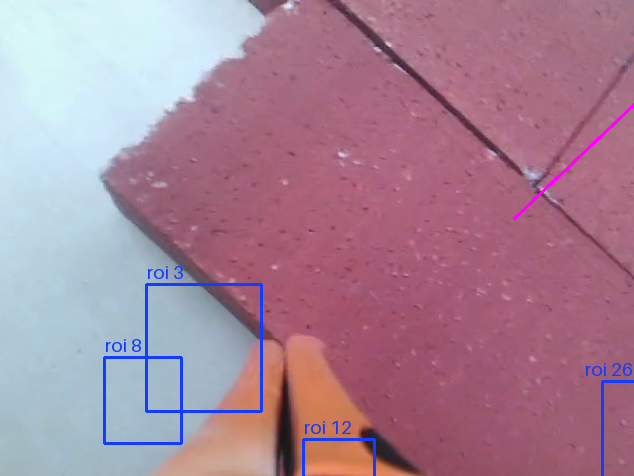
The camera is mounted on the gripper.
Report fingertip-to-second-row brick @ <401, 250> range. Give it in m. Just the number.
0.099
